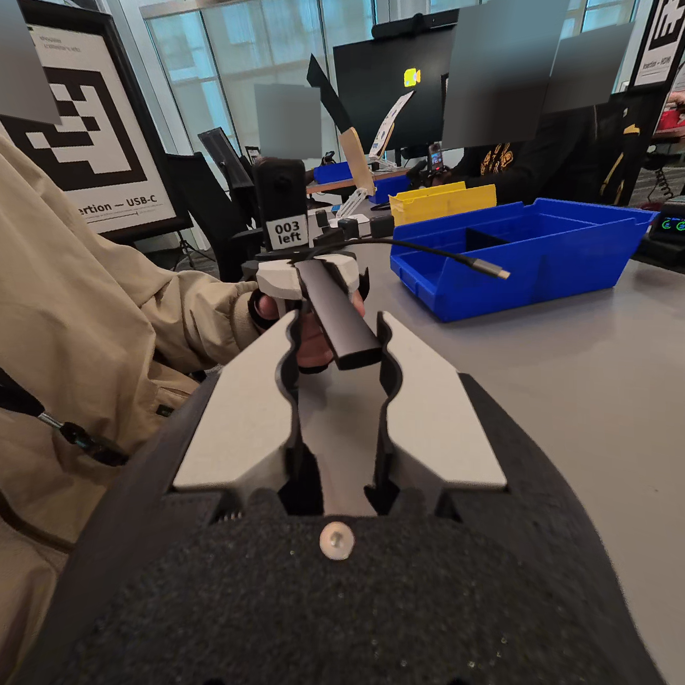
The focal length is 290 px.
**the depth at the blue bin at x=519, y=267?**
376 millimetres

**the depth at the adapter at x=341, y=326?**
134 millimetres

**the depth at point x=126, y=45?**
3554 millimetres

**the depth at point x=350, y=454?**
257 millimetres

